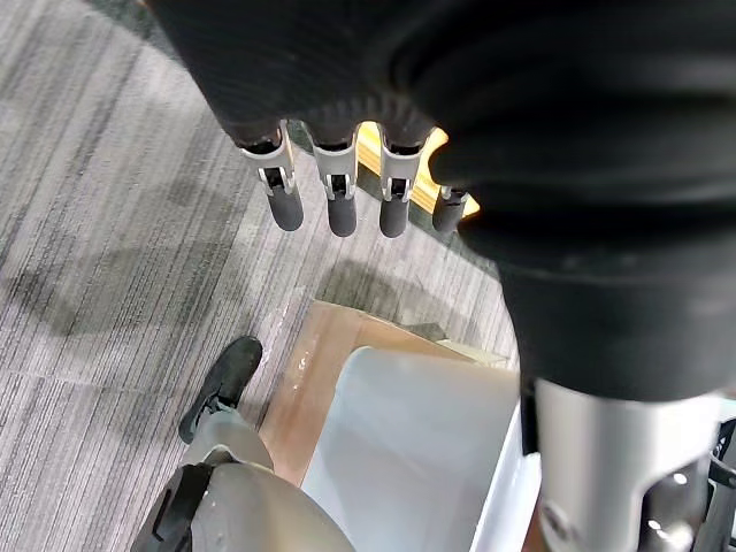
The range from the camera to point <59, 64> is 17.9 inches.
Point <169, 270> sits 21.5 inches from the camera.
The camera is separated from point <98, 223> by 19.6 inches.
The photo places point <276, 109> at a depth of 3.8 inches.
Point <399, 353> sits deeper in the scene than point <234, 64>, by 14.2 inches.
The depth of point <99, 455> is 20.8 inches.
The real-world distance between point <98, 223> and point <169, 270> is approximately 4.3 inches.
